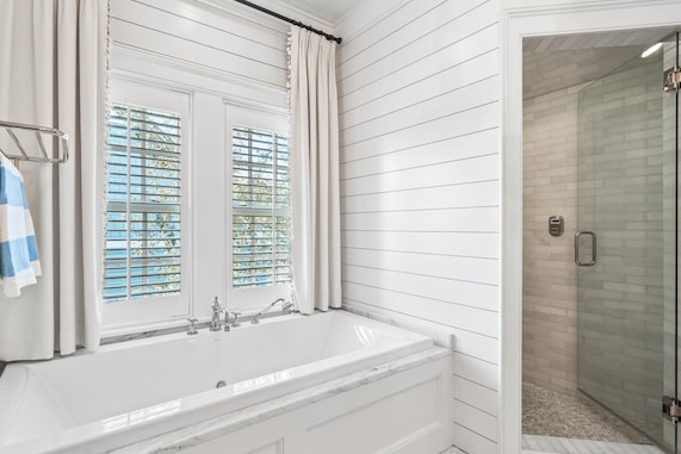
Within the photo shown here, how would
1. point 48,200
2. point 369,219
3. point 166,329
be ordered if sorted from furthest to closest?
point 369,219, point 166,329, point 48,200

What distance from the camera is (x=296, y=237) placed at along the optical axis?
2.52 metres

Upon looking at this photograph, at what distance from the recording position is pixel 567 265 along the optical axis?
2660 mm

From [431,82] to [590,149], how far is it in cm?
119

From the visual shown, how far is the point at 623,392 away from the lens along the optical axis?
2.13m

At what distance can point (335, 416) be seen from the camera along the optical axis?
1489 millimetres

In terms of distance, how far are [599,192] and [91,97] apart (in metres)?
2.91

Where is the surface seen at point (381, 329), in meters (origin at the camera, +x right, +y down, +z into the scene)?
(0.25, 0.63, 2.24)

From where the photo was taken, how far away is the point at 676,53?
70.6 inches

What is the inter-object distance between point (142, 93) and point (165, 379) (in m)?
1.61

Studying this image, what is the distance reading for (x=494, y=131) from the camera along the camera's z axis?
1.82m

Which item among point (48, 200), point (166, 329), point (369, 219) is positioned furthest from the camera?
point (369, 219)

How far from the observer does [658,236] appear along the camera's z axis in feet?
6.28

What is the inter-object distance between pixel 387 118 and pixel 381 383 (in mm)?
1624

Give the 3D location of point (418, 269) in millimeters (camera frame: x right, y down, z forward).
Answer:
(464, 261, 2213)

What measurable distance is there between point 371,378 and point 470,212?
3.19ft

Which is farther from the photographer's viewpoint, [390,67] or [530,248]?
[530,248]

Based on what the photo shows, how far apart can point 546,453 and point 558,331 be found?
1.16 meters

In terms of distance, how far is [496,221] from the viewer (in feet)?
5.92

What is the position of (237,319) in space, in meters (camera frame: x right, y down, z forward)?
(-0.65, 0.58, 2.24)

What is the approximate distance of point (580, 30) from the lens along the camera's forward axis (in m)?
1.75

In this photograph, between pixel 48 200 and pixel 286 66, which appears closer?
pixel 48 200

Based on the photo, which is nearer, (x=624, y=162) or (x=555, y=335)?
(x=624, y=162)
